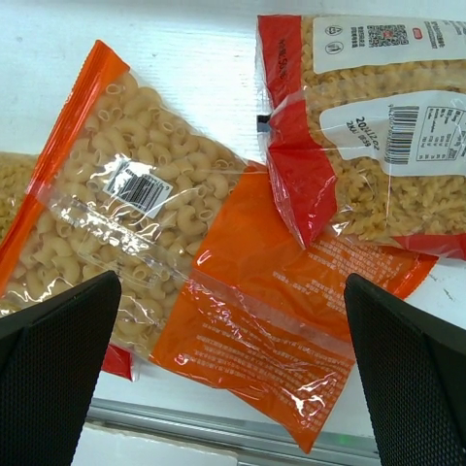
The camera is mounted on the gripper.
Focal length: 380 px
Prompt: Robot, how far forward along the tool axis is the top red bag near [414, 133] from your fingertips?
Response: Around 9.4cm forward.

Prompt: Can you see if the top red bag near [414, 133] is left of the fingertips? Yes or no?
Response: No.

